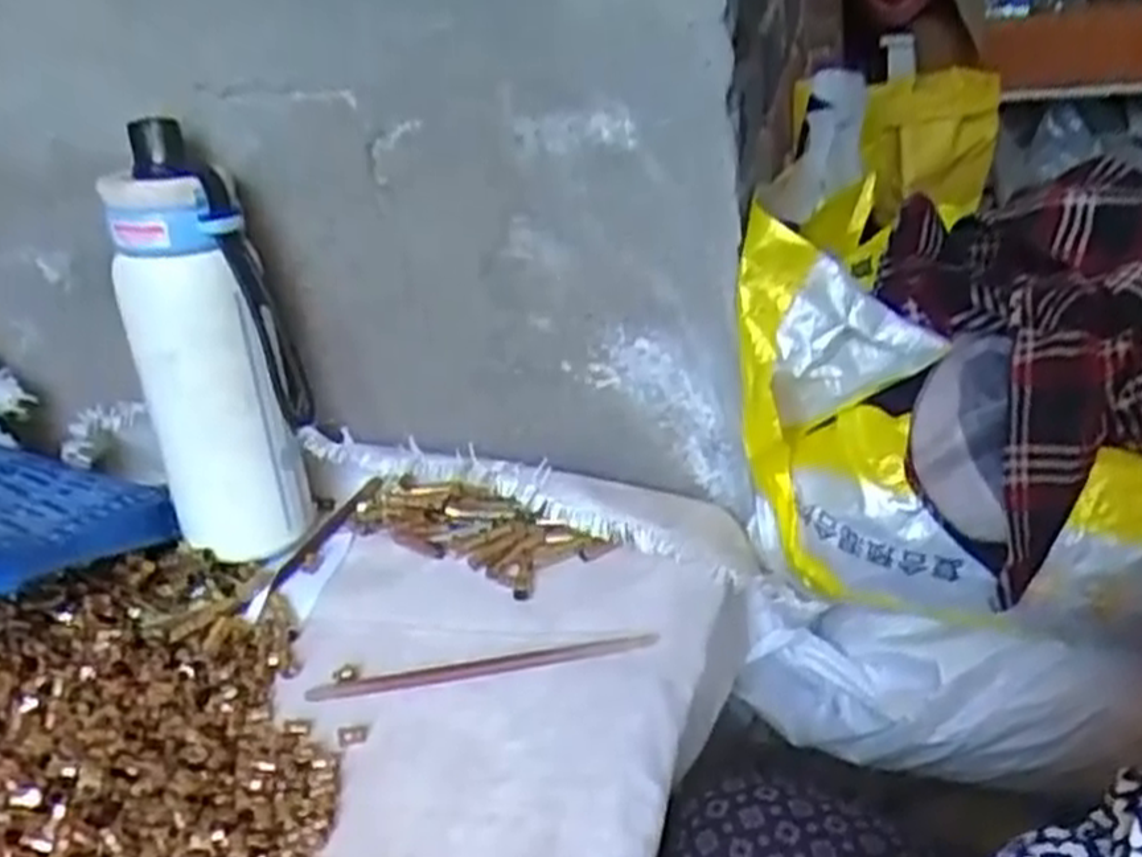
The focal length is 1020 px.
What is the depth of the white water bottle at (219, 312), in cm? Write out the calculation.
Edges: (146, 116), (269, 558)
Actual span ≈ 25.7 cm
Span in pixels = √((269 − 146)² + (558 − 116)²) = 459 px
Depth = focal length × actual span ÷ span in pixels = 1020 × 25.7 ÷ 459 = 57.1 cm
